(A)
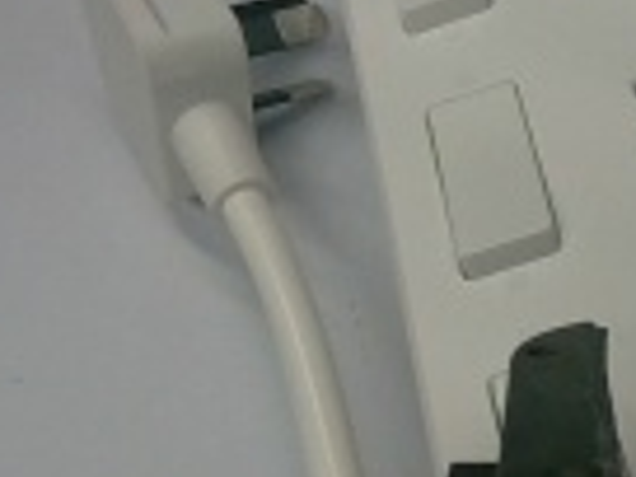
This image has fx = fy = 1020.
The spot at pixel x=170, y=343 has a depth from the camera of 18.0 centimetres.
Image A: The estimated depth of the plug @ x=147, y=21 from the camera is 16.6 centimetres.
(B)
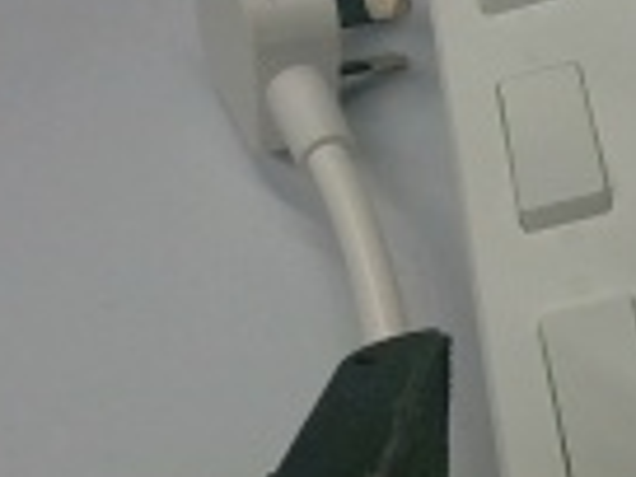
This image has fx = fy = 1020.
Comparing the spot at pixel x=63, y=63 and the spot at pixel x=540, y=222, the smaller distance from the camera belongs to the spot at pixel x=540, y=222.
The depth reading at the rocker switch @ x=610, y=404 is 13.1 centimetres.
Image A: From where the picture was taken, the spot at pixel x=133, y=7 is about 16.8 centimetres away.
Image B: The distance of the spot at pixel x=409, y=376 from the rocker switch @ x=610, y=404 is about 5.1 centimetres.
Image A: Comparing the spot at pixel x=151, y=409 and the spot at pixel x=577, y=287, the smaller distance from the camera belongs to the spot at pixel x=577, y=287.
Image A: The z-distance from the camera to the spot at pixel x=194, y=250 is 18.8 centimetres.
